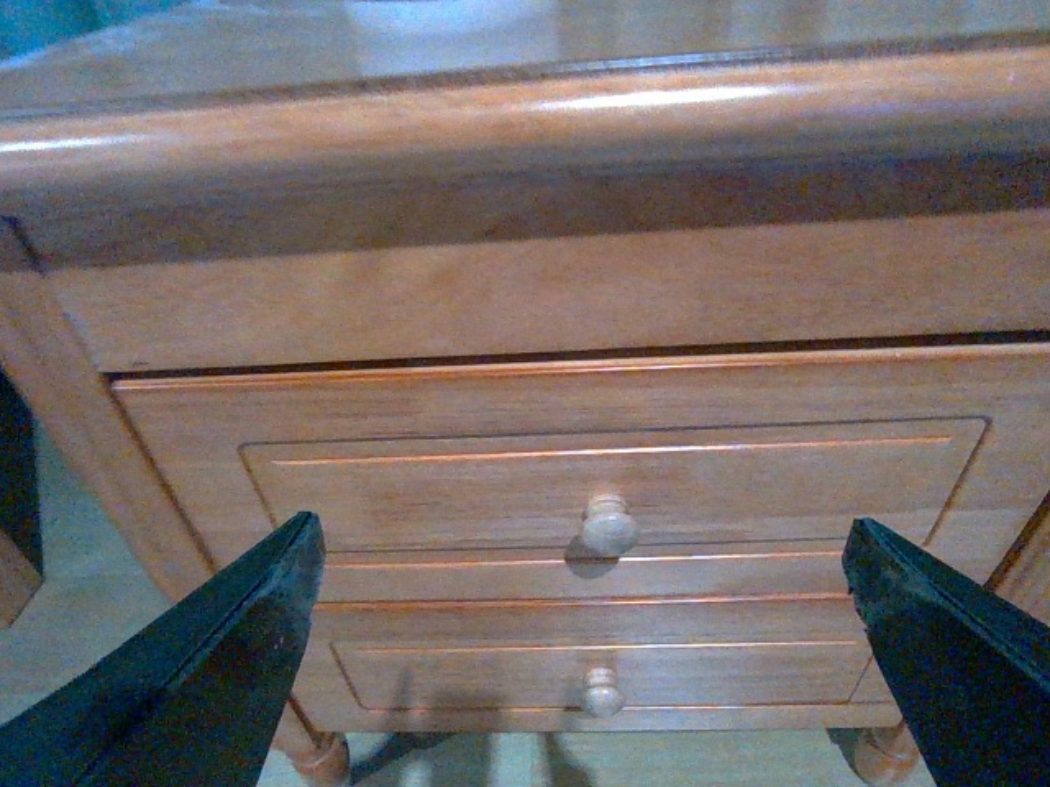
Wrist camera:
1. What does the small round knob at 611,528 measure across?
Somewhere near 21 mm.
